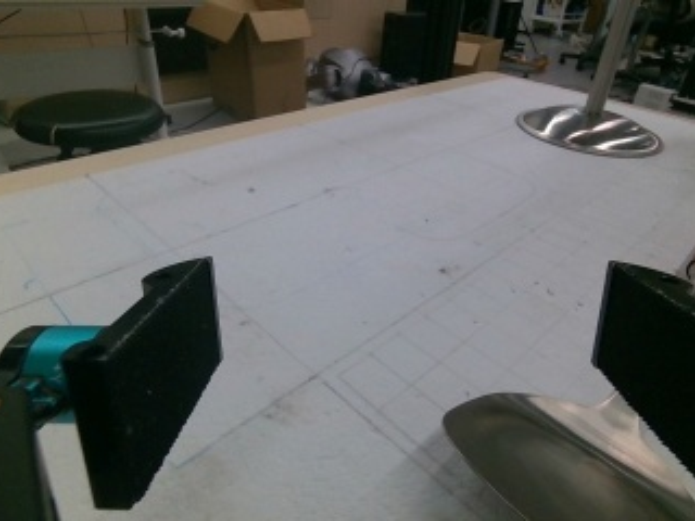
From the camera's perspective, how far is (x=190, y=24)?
2255mm

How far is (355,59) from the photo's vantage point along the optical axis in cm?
252.0

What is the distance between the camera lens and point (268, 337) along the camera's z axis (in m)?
0.218

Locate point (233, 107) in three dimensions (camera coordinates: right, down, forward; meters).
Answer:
(-0.576, -0.776, 2.403)

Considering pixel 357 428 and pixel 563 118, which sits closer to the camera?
pixel 357 428

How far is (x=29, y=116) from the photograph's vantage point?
104.8 cm

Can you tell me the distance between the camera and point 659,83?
3.229 meters

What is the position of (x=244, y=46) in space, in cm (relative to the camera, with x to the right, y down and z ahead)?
(-45.4, -94.4, 208.6)

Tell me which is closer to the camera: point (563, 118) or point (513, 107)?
point (563, 118)

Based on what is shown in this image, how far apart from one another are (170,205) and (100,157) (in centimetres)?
10.7

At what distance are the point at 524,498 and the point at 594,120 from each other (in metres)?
0.459

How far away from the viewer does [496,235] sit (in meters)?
0.306

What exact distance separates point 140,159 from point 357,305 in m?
0.241

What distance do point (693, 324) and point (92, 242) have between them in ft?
0.946

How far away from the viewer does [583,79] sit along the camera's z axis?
10.581 ft

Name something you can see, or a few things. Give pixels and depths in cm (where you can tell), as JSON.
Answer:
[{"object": "stand", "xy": [589, 131], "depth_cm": 47.3}, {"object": "spatula", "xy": [572, 446]}]

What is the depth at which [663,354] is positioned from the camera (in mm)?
80
